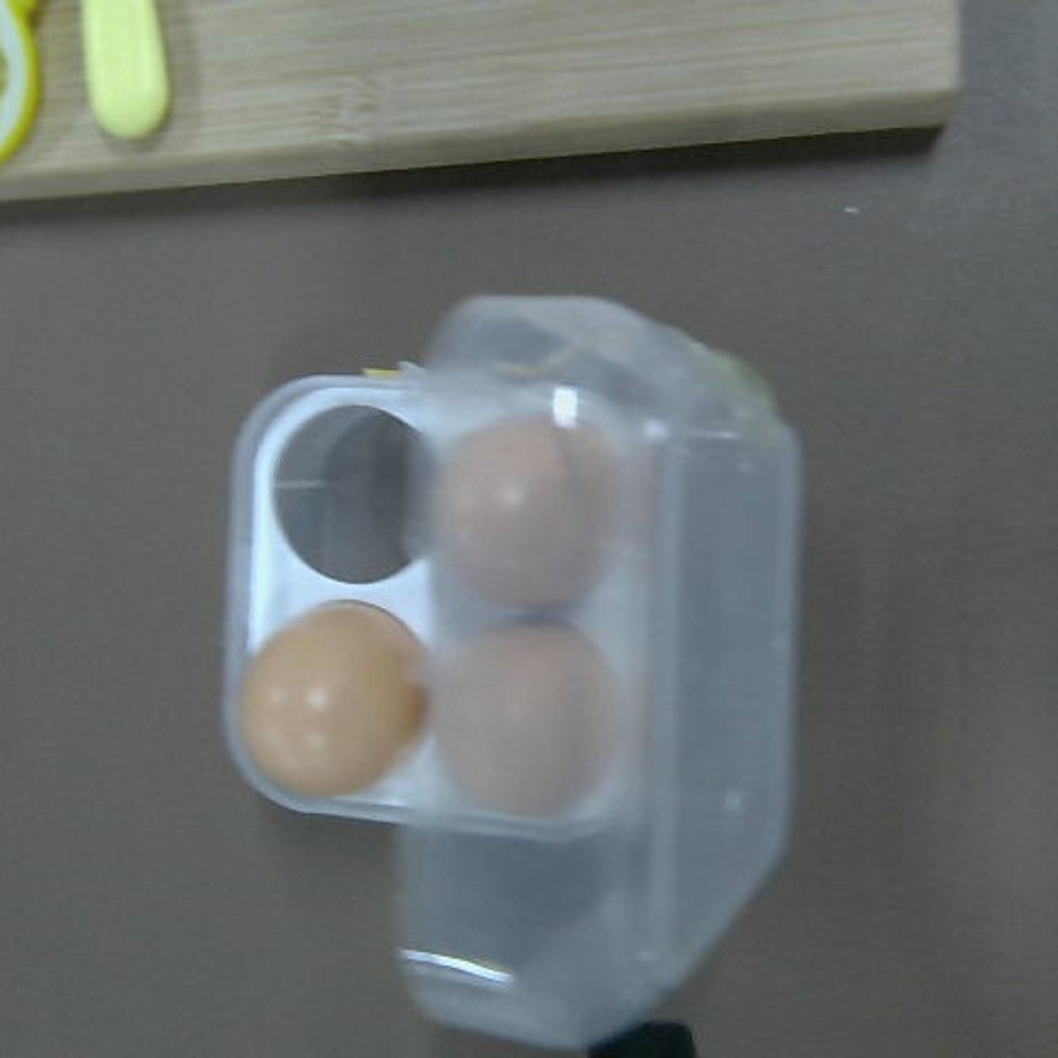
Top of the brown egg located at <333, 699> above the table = 56 millimeters
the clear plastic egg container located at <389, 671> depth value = 223 millimeters
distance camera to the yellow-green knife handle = 263 millimeters
